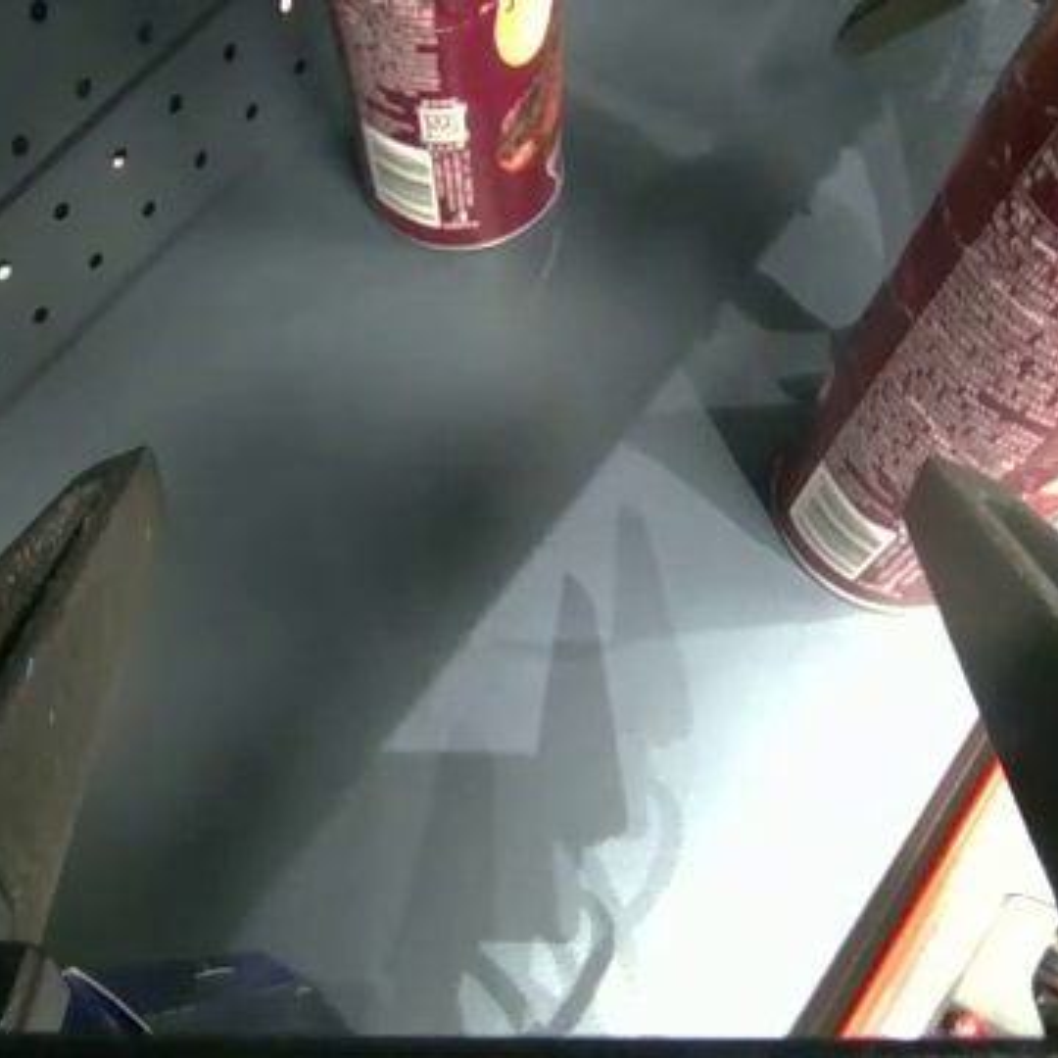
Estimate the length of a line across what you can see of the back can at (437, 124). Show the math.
True size ≈ 5.9 cm
Edge pixels: (360, 124), (559, 124)
Size in pixels = 559 - 360 = 199 px
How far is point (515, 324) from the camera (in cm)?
29.9
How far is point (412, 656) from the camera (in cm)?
25.9
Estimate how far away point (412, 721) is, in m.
0.252
